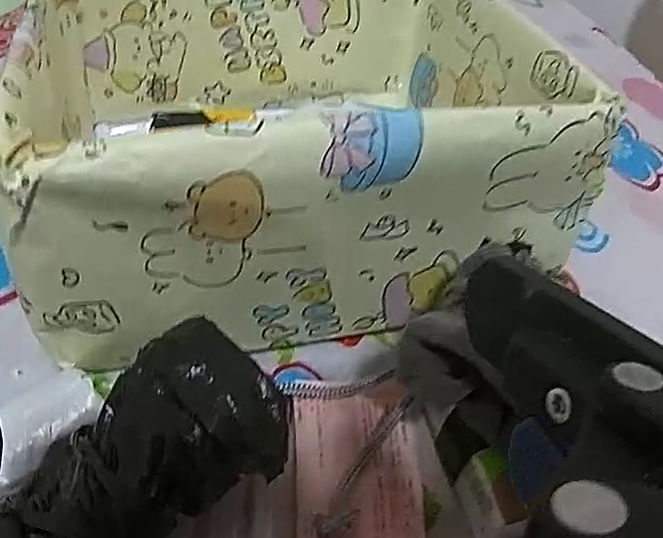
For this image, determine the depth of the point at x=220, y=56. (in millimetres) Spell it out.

two hundred seventy-six millimetres

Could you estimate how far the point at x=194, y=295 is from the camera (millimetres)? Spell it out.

one hundred seventy-nine millimetres

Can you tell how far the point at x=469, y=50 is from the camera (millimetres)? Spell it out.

two hundred fifty-seven millimetres

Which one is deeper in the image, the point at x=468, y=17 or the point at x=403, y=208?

the point at x=468, y=17

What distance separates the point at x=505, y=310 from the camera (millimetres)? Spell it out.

one hundred five millimetres

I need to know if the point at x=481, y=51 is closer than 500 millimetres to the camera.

yes

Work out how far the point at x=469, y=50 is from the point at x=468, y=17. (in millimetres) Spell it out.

fifteen millimetres

